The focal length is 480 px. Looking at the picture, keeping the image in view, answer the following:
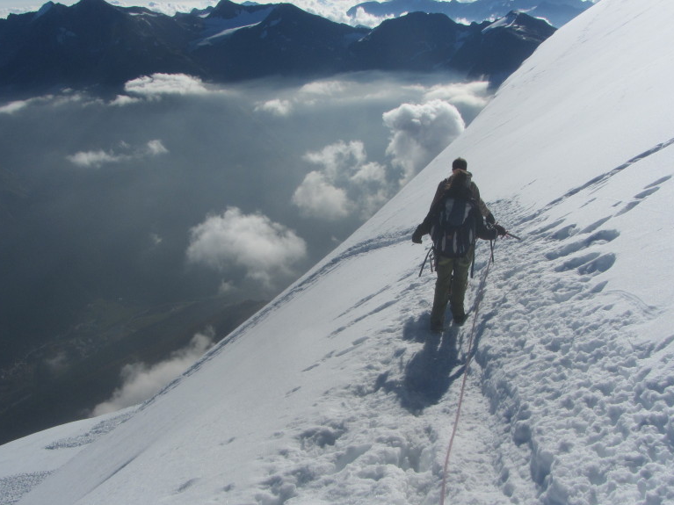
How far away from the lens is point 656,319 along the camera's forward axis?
14.7 ft

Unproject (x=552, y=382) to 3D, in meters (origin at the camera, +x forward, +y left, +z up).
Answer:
(4.68, -2.06, -1.25)

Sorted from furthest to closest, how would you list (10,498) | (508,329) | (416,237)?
(10,498) → (416,237) → (508,329)

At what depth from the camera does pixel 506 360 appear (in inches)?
214

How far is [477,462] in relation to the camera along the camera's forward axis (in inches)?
170

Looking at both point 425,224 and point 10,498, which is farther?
point 10,498

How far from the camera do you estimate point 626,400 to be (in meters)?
3.99

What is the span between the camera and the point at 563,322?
17.6ft

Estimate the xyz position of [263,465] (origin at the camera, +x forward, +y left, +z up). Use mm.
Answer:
(4823, 750, -2173)

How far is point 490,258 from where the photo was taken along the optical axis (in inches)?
319

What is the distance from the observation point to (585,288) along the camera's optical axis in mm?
5694

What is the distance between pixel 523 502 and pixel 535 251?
4566 millimetres

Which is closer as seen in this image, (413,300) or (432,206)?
(432,206)

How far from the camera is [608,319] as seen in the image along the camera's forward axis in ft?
16.1

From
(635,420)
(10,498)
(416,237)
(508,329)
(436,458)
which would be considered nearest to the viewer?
(635,420)

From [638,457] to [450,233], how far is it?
3.46 metres

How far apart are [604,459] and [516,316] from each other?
261cm

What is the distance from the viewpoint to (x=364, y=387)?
5940 mm

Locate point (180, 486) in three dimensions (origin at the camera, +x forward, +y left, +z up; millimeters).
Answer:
(5309, 1766, -2653)

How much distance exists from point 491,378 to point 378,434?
1.44 meters

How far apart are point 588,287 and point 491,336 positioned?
4.05ft

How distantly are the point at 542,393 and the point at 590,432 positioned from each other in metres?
0.70

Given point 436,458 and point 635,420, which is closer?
point 635,420
